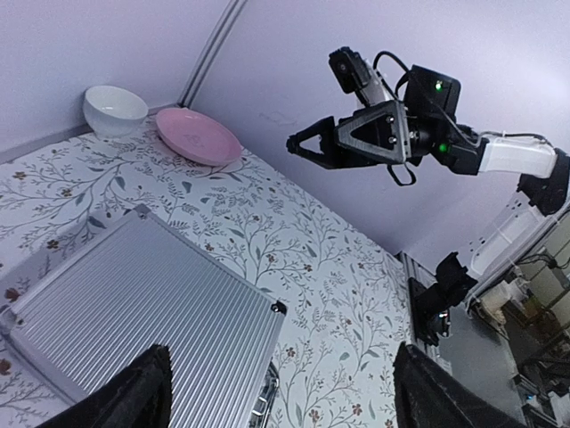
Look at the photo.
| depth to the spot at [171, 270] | 277mm. |
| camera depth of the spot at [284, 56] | 679mm. |
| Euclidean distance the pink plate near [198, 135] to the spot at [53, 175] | 345mm. |
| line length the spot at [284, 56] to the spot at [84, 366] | 722mm. |
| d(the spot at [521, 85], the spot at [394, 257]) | 579mm. |
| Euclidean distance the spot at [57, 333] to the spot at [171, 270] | 127mm. |
